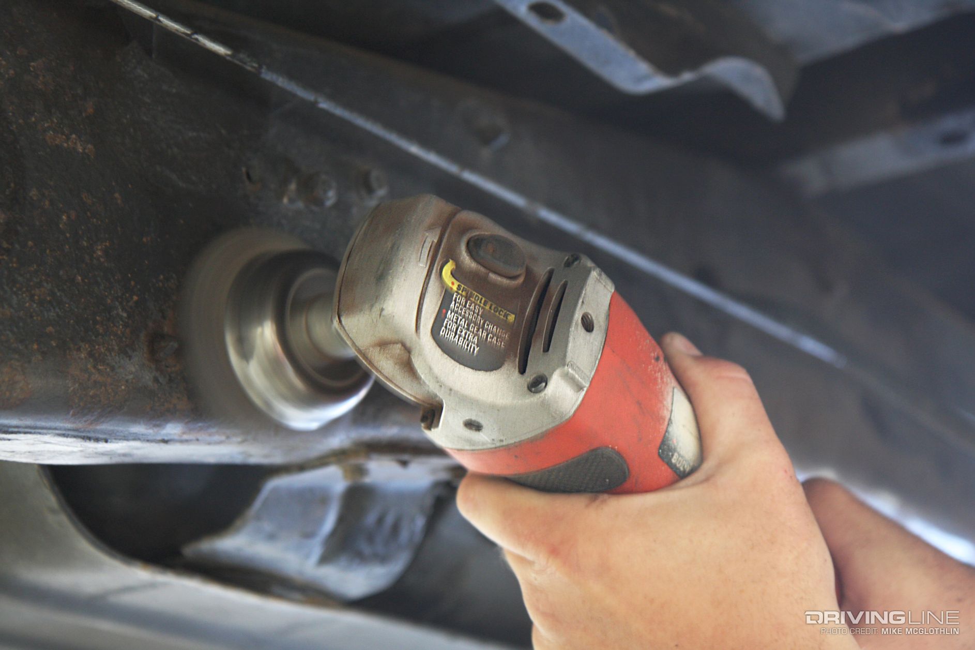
At what distance from the camera does pixel x=159, y=549 appear? 51.0 centimeters
At what distance from the camera does the red grinder handle at x=610, y=425 appear? 40.0 centimeters
At what distance from the camera does the black rubber grip at x=580, y=473 appear? 40.9 centimeters
At what distance from the camera does the angle grinder at x=442, y=347 appear? 37.7 centimeters
At what distance from the camera does pixel x=347, y=522 appear? 53.1 centimeters
At what distance from the camera does pixel x=318, y=361 appear? 44.1 centimeters
How far off is the angle grinder at x=442, y=347 from the red grinder handle at x=610, y=425? 6.7 centimeters
What distance separates pixel x=318, y=361 from the black rubber grip at x=580, y=473? 10.9 centimeters
